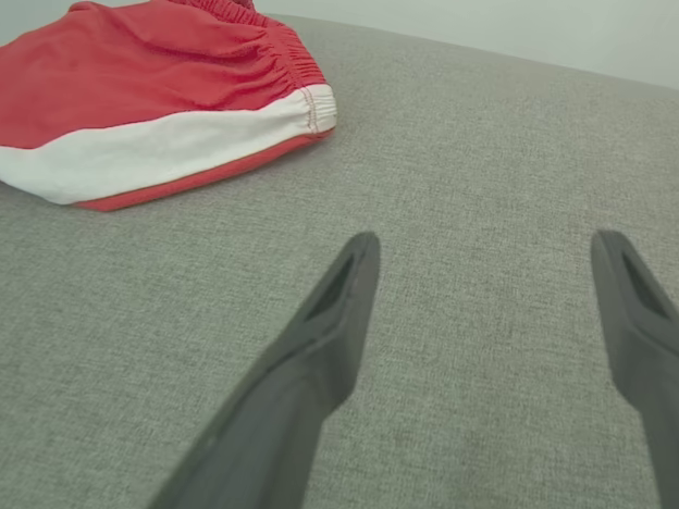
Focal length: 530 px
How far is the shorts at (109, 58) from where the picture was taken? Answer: 31.8 cm.
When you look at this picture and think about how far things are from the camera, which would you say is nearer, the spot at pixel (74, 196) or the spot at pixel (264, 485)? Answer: The spot at pixel (264, 485).
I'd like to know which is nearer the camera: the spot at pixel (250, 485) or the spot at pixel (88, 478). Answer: The spot at pixel (250, 485).
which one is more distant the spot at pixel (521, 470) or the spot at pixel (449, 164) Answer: The spot at pixel (449, 164).
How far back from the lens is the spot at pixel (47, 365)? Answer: 21.6 cm.
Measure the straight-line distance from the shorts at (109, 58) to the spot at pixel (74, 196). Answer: 9.6 cm.
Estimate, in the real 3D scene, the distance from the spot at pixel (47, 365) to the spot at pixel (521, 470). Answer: 17.0 cm.
